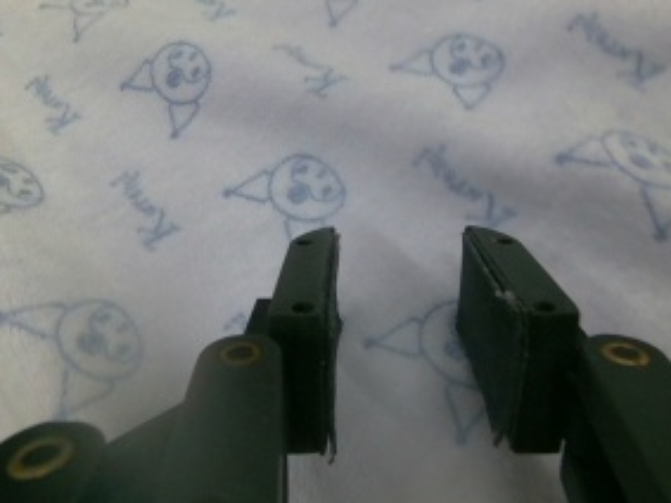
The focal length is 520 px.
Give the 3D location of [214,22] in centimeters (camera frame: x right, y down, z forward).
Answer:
(-3.8, -7.2, 16.2)

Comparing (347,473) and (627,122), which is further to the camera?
(627,122)

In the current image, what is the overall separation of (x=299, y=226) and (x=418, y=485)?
0.198ft

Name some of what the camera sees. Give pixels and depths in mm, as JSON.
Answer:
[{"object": "cloth", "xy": [212, 98], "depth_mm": 146}]

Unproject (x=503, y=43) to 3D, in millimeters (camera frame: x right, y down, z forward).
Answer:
(45, -56, 135)

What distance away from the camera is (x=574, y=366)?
69mm

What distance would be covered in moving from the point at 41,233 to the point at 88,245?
13 millimetres

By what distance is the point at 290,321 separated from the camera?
7.3 centimetres

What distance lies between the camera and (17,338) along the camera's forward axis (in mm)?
108

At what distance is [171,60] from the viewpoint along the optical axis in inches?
6.20

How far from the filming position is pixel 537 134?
0.381 feet

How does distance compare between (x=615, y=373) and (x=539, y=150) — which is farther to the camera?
(x=539, y=150)

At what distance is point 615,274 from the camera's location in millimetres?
104

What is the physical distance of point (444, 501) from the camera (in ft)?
0.296

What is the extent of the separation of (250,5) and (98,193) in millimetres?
76

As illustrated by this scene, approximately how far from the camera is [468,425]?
92 millimetres

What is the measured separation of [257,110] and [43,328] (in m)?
0.074

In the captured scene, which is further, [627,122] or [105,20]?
[105,20]
